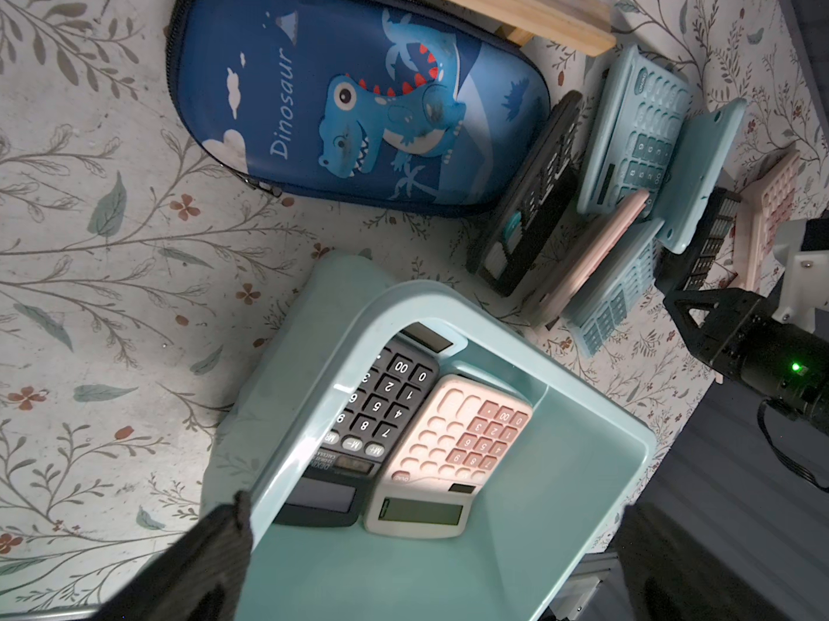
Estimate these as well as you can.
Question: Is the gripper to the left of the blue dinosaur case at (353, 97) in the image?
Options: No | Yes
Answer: No

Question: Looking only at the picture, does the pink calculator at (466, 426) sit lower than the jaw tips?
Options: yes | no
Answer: no

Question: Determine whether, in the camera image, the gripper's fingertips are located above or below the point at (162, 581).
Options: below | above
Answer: above

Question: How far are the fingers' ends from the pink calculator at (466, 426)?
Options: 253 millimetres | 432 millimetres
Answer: 253 millimetres

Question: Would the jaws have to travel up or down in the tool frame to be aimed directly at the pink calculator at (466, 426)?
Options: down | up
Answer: down

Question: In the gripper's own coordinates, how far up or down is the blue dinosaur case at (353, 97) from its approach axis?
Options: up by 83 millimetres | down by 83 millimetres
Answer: up by 83 millimetres

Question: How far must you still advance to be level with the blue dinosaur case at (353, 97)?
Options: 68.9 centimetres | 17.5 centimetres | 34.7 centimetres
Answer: 17.5 centimetres

